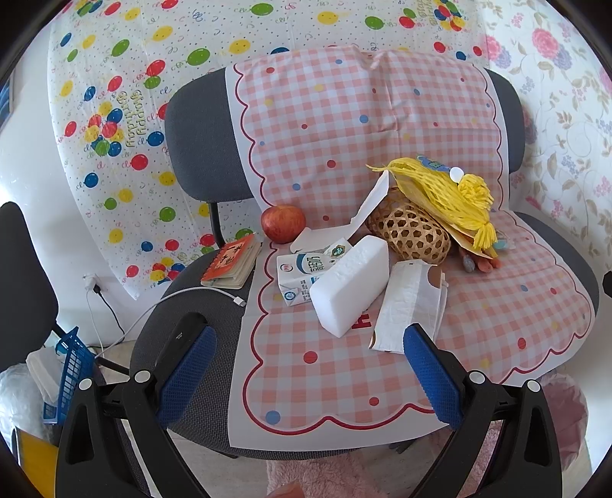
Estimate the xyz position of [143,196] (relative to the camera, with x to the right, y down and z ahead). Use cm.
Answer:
(-43.9, -17.2, 49.6)

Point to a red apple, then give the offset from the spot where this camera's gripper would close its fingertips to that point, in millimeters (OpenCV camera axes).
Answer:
(283, 223), offset (-44, -99, 275)

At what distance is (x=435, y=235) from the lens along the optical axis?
0.266m

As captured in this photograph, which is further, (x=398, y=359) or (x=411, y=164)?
(x=411, y=164)

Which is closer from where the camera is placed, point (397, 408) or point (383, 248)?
point (397, 408)

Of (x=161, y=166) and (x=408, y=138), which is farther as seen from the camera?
(x=161, y=166)

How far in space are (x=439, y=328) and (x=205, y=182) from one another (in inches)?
17.70

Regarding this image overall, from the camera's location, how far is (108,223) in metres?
0.499

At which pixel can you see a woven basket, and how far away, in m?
[409,230], 0.290 m

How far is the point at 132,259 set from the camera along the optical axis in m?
0.591

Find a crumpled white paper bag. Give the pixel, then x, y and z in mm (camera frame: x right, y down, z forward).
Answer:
(411, 304), at (115, 49, 243)

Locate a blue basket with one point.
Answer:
(70, 367)

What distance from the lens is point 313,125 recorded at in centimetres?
35.2

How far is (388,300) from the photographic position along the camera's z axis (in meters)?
0.261

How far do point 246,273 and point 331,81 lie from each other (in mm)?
354

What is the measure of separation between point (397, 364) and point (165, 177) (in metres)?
0.614

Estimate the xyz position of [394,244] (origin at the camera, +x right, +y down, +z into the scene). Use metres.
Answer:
(0.120, -0.024, 0.314)

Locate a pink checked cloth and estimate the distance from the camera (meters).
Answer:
(336,367), 0.224 meters

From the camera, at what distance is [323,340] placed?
0.254 metres

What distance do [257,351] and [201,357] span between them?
181 millimetres

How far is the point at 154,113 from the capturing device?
1.241 feet

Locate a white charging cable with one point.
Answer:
(239, 301)

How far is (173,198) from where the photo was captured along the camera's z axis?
0.527 metres
